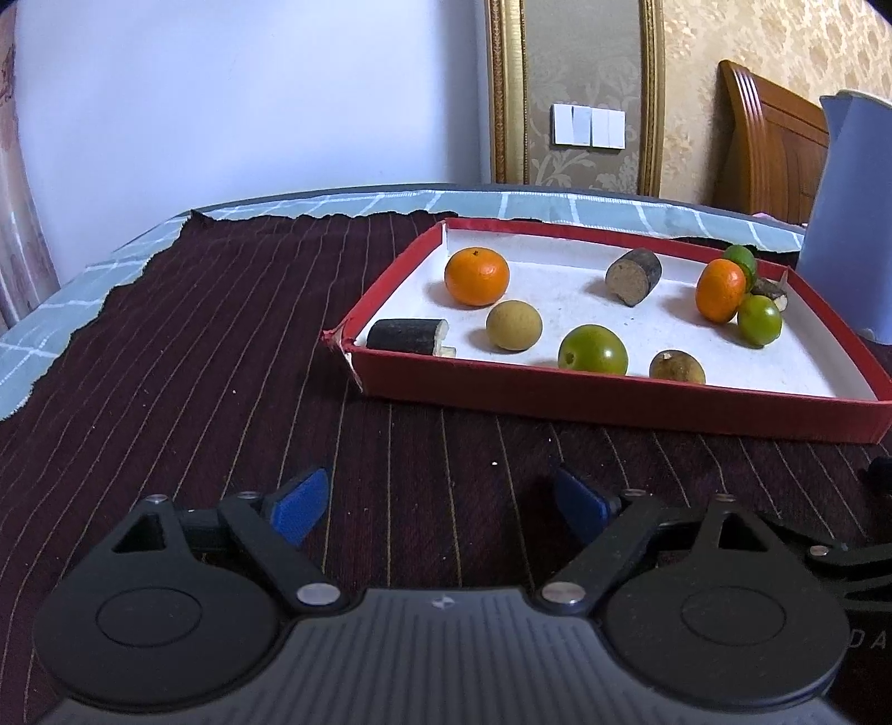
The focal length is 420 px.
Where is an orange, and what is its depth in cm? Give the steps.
Pixel: (477, 275)
Edges: (443, 273), (509, 281)
Size in pixels = sqrt((509 - 443)^2 + (281 - 273)^2) = 66 px
Actual size: about 4.2 cm
Distance from the camera = focal length * actual size / size in pixels = 420 * 4.2 / 66 = 26.7 cm
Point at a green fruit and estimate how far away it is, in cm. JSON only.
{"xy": [592, 349], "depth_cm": 18.2}
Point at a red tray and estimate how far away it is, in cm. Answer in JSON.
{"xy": [613, 393], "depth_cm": 16.7}
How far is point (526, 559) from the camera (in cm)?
13.4
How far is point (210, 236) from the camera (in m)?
0.48
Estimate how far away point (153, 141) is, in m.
0.71
